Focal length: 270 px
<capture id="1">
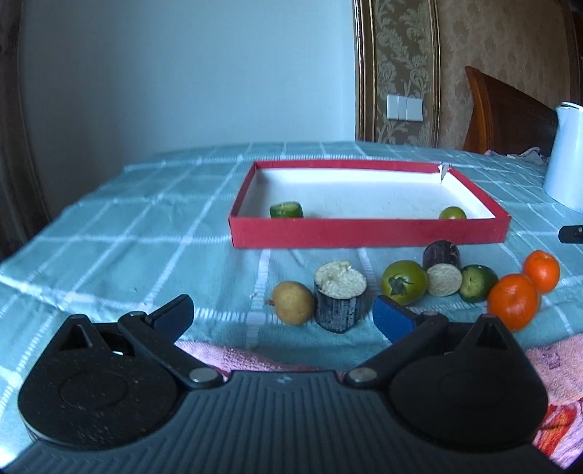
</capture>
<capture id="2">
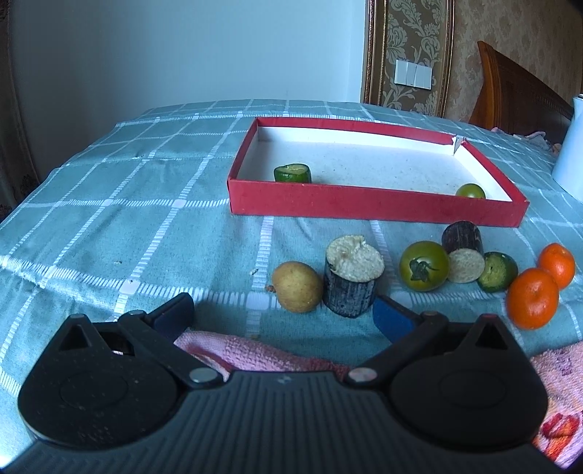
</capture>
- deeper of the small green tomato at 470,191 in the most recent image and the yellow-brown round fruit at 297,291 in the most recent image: the small green tomato
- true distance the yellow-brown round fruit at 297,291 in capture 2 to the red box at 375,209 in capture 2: 11 cm
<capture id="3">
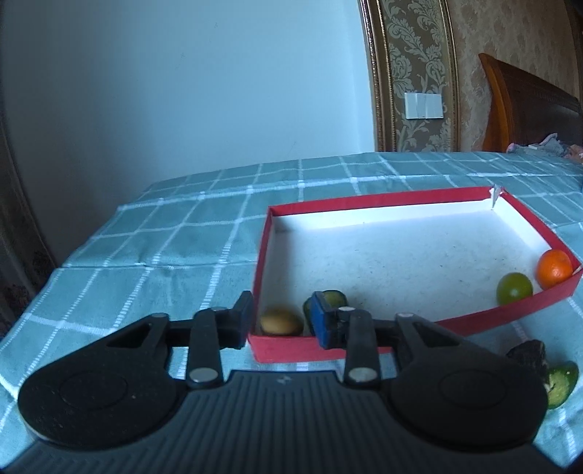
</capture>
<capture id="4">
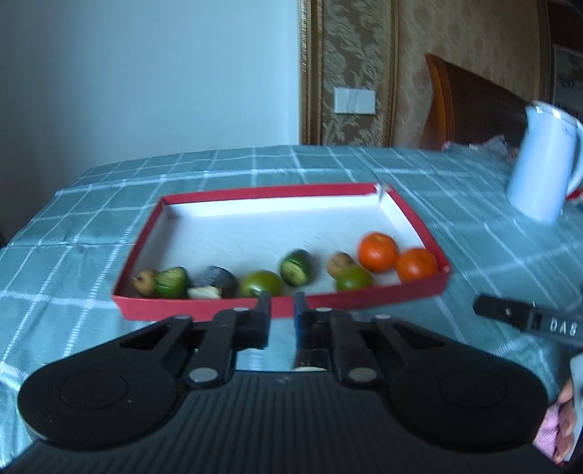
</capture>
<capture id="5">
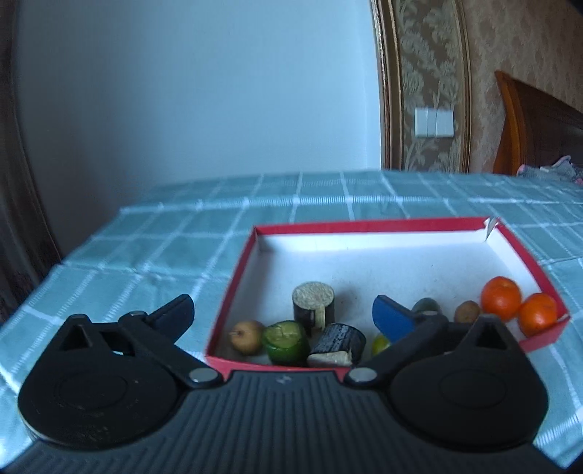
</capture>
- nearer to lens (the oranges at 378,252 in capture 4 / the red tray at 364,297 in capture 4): the red tray
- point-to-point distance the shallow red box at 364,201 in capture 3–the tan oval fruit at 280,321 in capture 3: 19 cm
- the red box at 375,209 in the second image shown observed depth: 21 cm
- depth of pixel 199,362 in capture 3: 7 cm
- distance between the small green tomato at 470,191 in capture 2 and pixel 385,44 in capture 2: 75 cm
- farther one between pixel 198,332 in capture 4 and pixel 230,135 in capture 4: pixel 230,135 in capture 4
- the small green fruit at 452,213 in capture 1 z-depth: 24 cm
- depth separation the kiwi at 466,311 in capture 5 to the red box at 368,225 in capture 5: 13 cm
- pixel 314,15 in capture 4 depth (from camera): 63 cm
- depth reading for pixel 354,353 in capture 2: 13 cm
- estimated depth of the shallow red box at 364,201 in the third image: 31 cm
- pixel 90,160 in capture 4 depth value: 69 cm
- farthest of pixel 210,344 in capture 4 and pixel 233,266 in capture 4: pixel 233,266 in capture 4
